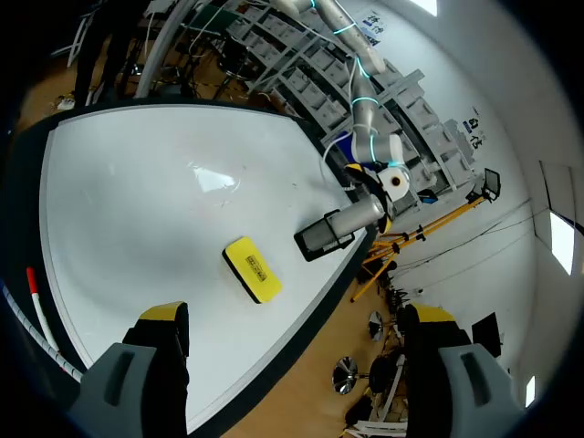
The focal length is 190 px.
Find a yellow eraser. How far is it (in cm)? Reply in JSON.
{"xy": [246, 262], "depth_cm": 29.5}
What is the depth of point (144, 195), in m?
0.23
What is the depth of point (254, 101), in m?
2.00
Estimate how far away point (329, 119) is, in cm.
192.0
